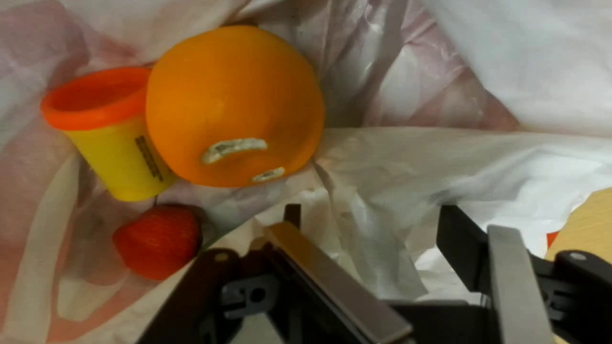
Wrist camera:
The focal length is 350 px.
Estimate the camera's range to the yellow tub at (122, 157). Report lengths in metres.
0.17 m
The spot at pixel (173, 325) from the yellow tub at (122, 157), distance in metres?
0.11 m
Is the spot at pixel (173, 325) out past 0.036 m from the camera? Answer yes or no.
yes
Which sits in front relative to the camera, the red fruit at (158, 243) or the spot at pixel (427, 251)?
the spot at pixel (427, 251)
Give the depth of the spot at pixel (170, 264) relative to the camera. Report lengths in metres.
0.21 m
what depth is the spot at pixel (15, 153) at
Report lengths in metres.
0.17 m
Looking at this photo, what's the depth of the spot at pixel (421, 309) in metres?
0.09 m
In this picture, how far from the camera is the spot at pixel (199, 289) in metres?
0.09 m
